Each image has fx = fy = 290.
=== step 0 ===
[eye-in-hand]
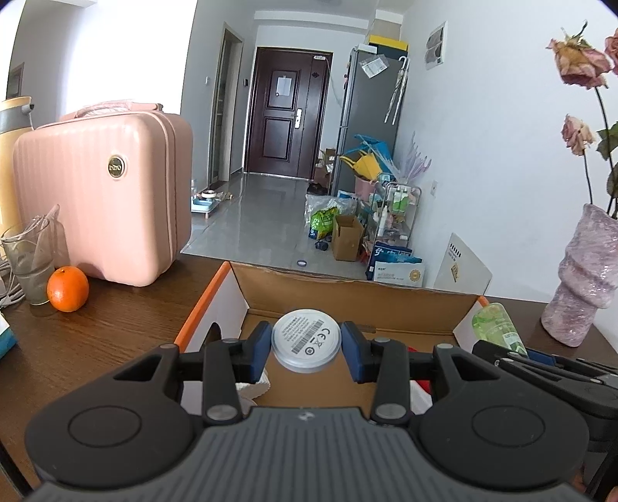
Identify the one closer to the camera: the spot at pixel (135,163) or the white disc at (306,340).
I'd say the white disc at (306,340).
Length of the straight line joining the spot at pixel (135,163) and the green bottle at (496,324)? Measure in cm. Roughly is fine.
Best guess: 38 centimetres.
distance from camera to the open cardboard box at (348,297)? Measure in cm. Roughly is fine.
34 centimetres, roughly.
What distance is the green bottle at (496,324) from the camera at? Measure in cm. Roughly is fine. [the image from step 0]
About 18 centimetres from the camera.
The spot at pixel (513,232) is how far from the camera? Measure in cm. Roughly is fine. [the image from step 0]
It's about 85 centimetres away.
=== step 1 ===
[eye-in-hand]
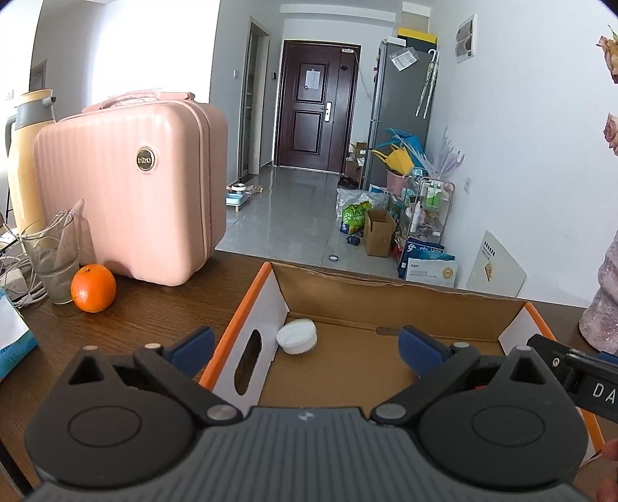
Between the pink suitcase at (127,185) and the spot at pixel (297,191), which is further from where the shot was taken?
That's the spot at pixel (297,191).
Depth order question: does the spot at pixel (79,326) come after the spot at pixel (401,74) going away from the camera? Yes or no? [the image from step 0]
No.
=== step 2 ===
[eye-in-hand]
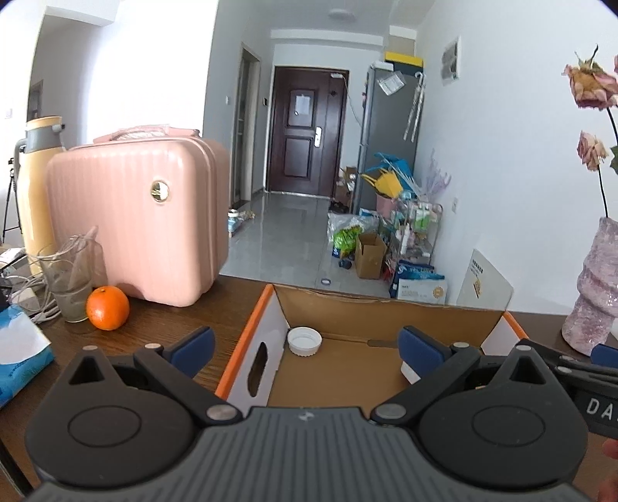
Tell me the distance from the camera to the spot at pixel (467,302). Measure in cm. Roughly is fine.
Approximately 127 centimetres.
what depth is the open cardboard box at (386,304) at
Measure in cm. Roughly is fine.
It's 35 centimetres away.
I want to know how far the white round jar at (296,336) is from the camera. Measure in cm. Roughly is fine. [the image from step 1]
The depth is 28 centimetres.
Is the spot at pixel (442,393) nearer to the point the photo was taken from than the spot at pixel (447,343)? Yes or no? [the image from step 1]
Yes.
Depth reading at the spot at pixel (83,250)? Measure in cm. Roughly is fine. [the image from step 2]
The spot at pixel (83,250) sits about 33 centimetres away.
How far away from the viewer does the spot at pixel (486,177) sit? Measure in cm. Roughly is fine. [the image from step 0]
I'd estimate 106 centimetres.
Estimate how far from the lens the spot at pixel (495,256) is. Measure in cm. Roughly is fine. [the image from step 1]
Close to 110 centimetres.
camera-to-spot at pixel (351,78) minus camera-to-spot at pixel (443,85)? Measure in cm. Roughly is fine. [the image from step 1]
It's 181 centimetres deeper.
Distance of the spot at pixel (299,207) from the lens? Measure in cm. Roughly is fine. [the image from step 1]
About 299 centimetres.
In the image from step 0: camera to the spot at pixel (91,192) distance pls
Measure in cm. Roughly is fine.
The spot at pixel (91,192) sits about 28 centimetres away.
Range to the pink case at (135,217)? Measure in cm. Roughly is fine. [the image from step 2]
33 centimetres, roughly.
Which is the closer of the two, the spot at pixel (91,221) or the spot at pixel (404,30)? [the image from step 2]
The spot at pixel (91,221), it seems.
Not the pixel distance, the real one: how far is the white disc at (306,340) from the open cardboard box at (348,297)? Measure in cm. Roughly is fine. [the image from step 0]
roughly 22 centimetres
